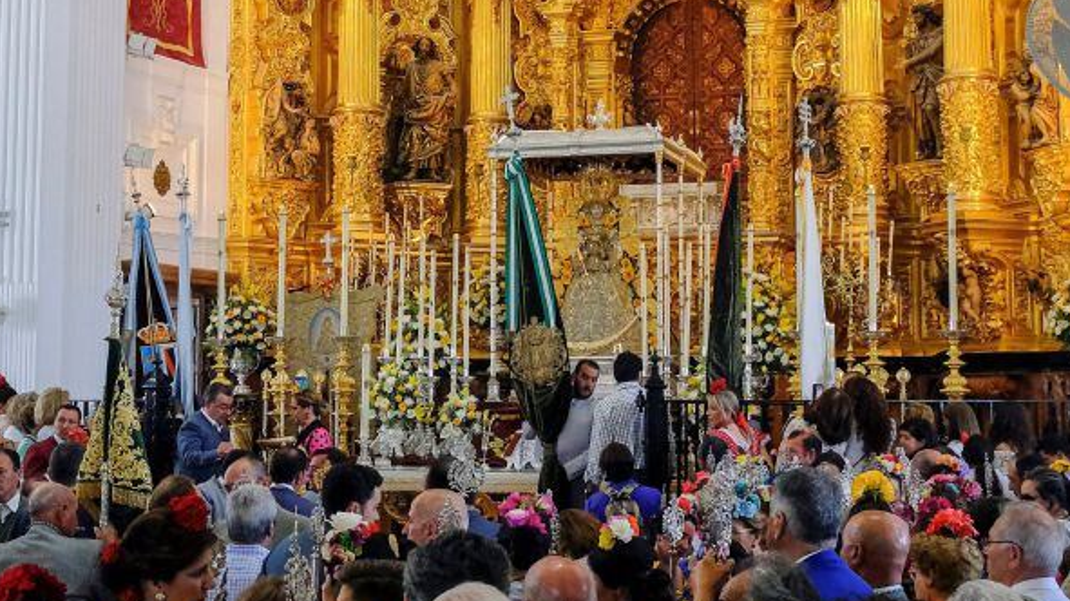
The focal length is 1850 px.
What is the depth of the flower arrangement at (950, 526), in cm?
594.9
